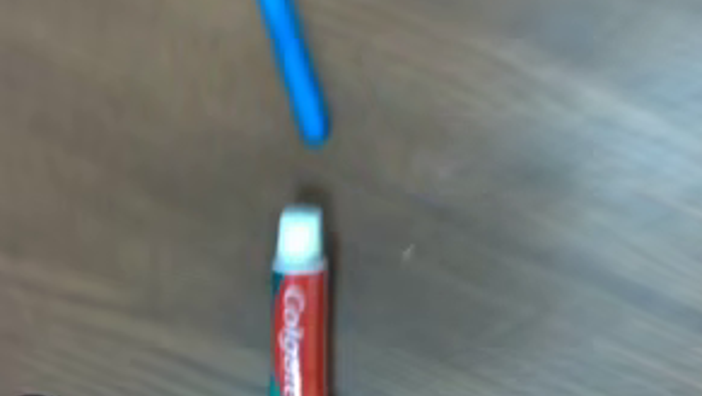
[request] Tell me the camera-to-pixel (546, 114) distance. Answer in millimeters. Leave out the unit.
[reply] 313
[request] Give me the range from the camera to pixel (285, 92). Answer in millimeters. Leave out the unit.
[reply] 330
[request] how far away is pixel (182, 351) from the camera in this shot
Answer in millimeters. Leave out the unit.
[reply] 350
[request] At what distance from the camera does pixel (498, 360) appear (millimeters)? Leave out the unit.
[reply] 326
